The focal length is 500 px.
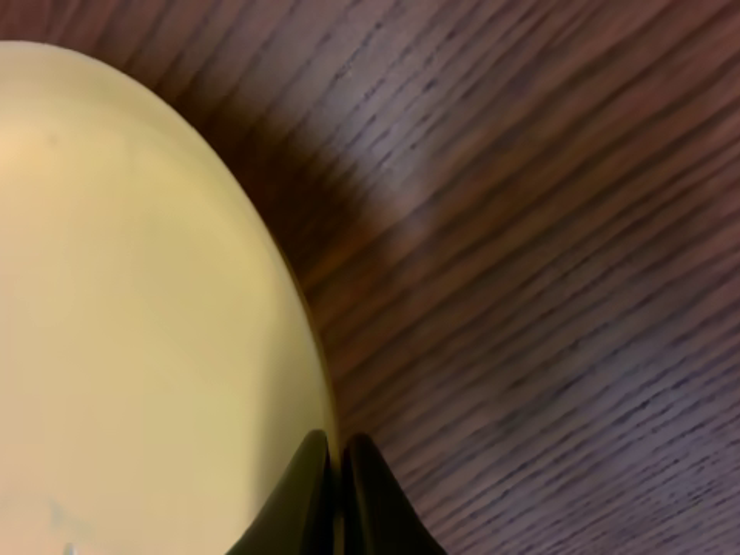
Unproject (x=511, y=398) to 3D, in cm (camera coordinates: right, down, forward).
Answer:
(4.1, 3.5, 14.9)

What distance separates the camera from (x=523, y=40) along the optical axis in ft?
0.413

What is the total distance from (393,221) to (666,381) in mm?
86

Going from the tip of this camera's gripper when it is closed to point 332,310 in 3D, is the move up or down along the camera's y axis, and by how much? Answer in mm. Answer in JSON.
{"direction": "up", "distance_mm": 24}

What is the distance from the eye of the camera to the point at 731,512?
0.481 feet

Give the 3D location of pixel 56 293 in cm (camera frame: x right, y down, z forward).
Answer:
(-8.1, 0.4, 12.3)

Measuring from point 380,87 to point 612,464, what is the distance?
126 mm

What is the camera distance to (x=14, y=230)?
0.405ft

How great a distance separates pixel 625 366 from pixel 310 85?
0.115 metres

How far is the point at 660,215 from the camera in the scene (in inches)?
5.14

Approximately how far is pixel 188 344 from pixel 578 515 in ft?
0.412

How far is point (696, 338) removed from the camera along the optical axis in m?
0.137

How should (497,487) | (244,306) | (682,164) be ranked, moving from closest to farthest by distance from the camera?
1. (244,306)
2. (682,164)
3. (497,487)

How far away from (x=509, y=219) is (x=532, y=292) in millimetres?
21

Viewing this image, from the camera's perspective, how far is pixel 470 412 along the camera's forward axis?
0.499 feet

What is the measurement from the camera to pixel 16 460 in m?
0.134

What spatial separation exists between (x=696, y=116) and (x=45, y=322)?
171 mm

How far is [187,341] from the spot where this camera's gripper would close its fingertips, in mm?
44

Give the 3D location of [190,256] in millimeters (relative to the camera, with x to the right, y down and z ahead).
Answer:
(-40, -5, 110)

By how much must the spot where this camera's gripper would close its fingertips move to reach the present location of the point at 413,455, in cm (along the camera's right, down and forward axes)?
(2.0, 2.2, 6.4)

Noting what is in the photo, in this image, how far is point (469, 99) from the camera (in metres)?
0.131

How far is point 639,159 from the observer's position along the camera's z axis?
12.8 cm

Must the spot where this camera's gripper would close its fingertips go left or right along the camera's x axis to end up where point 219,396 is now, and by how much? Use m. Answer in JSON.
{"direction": "left", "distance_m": 0.027}

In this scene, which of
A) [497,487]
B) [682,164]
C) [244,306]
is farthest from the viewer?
[497,487]

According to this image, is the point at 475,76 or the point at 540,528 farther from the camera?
the point at 540,528

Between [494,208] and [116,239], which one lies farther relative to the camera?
[494,208]

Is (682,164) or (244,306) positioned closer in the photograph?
(244,306)
